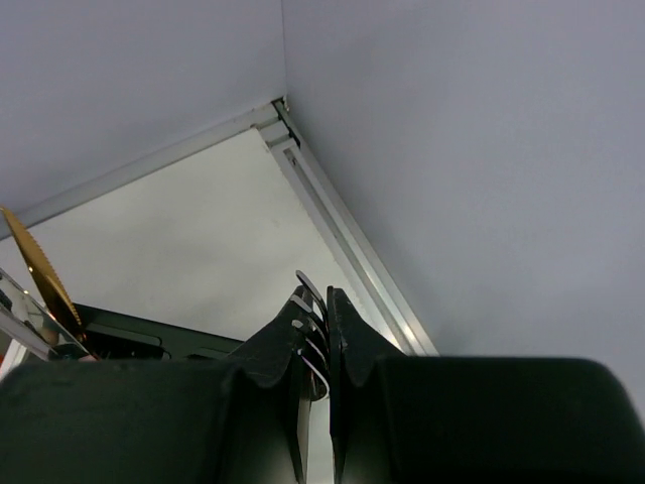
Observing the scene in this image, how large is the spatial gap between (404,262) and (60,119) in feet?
1.171

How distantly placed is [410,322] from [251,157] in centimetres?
25.7

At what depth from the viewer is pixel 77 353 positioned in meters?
0.253

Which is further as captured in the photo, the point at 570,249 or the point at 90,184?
the point at 90,184

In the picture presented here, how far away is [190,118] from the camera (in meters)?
0.457

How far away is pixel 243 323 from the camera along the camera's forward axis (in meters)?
0.396

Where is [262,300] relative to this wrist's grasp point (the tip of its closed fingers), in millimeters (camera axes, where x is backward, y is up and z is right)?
(-256, -41, -58)

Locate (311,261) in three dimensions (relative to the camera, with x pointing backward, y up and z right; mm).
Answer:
(-421, -22, -8)

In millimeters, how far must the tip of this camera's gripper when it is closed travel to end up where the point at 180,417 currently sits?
116

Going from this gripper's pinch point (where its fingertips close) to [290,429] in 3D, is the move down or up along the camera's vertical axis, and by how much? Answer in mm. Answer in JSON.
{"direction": "down", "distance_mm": 22}

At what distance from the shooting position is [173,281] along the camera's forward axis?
16.03 inches

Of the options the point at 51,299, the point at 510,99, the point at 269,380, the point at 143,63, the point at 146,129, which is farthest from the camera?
the point at 146,129

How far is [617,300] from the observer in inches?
7.46

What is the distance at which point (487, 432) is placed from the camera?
3.0 cm

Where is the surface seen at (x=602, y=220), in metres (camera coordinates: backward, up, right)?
(-0.176, 0.009, 0.127)

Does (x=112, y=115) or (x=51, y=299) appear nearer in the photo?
(x=51, y=299)

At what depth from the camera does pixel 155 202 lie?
1.432ft

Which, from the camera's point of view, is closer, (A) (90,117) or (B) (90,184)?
(A) (90,117)

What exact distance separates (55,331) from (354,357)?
0.797 ft

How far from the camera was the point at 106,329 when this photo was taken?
263 millimetres

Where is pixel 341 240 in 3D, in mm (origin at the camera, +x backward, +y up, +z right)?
(-449, 0, 25)

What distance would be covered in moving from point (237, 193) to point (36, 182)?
210mm

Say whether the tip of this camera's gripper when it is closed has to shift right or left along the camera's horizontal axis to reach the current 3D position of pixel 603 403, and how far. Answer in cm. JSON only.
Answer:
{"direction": "right", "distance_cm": 2.2}

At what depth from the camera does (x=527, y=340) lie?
27.1 cm

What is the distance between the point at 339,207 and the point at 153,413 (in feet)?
1.446

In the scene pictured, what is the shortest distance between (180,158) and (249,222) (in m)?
0.118

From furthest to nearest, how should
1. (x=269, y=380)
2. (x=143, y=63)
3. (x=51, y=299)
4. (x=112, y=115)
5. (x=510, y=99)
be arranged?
1. (x=112, y=115)
2. (x=143, y=63)
3. (x=51, y=299)
4. (x=510, y=99)
5. (x=269, y=380)
